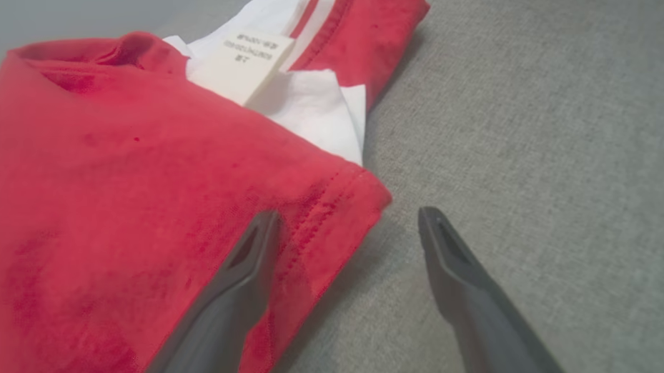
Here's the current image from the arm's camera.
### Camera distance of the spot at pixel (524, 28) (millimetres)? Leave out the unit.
167

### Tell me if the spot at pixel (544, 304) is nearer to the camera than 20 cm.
yes

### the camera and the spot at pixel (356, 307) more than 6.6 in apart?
no

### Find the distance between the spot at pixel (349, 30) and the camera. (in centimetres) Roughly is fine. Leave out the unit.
16

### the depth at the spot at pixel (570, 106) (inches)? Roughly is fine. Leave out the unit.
5

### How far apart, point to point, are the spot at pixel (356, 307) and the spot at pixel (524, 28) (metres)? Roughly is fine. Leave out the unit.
0.16

